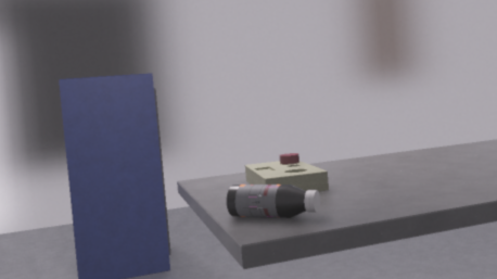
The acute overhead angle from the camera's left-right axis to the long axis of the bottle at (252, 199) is 27 degrees.
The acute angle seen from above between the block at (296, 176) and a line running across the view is 80 degrees.
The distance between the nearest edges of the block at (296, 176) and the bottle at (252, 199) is 10.2 centimetres.
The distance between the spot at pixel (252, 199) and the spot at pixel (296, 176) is 18.2 centimetres.
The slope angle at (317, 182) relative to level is 90 degrees.
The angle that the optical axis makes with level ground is 4 degrees.
